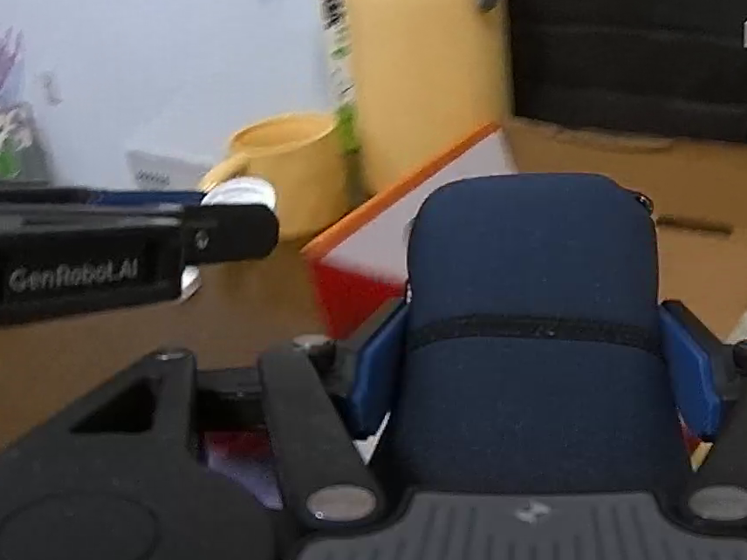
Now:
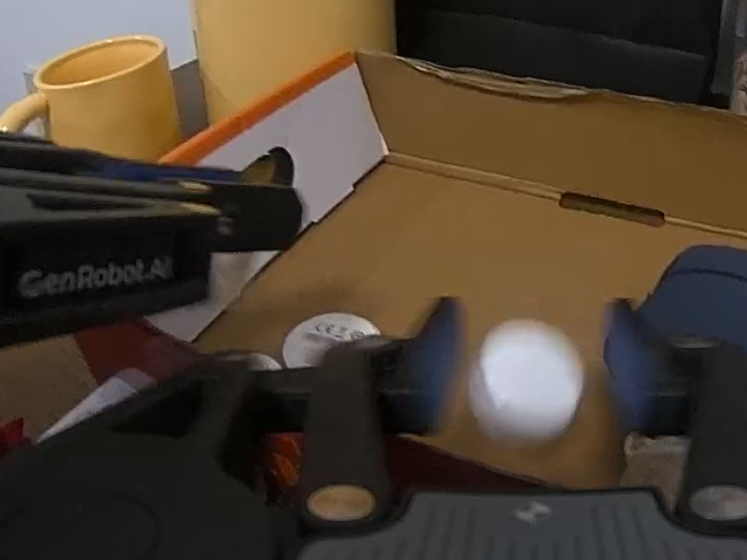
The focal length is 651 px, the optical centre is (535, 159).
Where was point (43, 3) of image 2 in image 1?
[147, 87]
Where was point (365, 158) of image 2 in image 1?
hidden
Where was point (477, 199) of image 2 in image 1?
hidden
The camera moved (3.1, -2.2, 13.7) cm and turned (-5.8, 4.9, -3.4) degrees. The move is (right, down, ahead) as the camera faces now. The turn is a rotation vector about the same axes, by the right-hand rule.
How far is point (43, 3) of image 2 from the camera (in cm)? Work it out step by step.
Match in image 1: (147, 87)
Lens distortion: too large to triangulate
Depth by eye ~ 88.7 cm
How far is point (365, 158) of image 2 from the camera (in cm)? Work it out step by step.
Match in image 1: hidden, so can't triangulate
Depth by eye ~ 37.6 cm
